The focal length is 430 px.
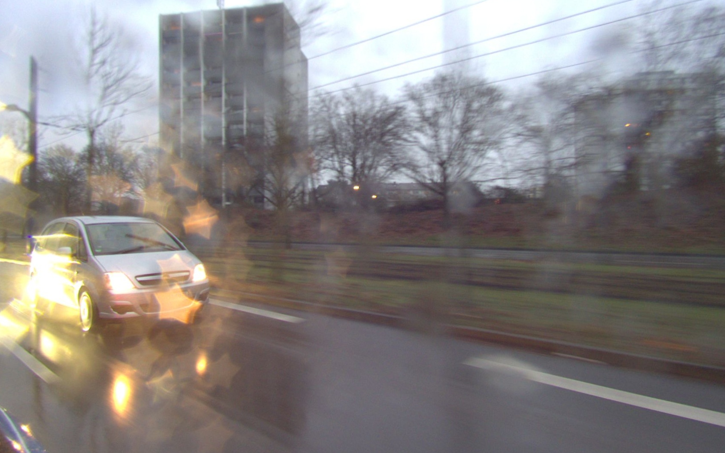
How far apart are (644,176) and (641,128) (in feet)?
14.8

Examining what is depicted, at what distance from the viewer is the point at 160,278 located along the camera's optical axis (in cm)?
673

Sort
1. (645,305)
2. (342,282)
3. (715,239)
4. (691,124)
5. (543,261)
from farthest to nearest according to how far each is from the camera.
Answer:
(691,124) > (715,239) > (543,261) > (342,282) > (645,305)

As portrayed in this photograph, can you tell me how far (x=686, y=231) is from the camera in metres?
22.1

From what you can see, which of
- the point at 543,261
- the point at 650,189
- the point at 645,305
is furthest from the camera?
the point at 650,189

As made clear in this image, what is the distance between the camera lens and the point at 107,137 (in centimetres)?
3465

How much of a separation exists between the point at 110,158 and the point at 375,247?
76.9ft

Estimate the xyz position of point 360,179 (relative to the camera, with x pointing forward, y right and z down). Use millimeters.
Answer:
(38747, -177, -4142)

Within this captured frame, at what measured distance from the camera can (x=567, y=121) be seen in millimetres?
23182

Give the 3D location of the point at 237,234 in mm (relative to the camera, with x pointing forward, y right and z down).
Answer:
(40944, -11987, 723)

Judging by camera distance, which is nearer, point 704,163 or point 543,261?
point 543,261

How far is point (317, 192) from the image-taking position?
35.1 meters

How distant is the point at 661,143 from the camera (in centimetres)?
2320

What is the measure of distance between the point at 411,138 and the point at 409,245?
6.75 meters

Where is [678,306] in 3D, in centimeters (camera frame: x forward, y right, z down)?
(670, 485, 119)

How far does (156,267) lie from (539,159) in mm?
29349

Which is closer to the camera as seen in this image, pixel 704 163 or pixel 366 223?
pixel 704 163

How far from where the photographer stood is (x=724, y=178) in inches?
1029

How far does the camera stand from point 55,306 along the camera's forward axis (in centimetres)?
762

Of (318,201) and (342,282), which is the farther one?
(318,201)

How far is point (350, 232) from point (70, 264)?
1089 inches

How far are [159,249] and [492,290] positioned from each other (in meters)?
6.08

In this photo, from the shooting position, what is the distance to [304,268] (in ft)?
42.7
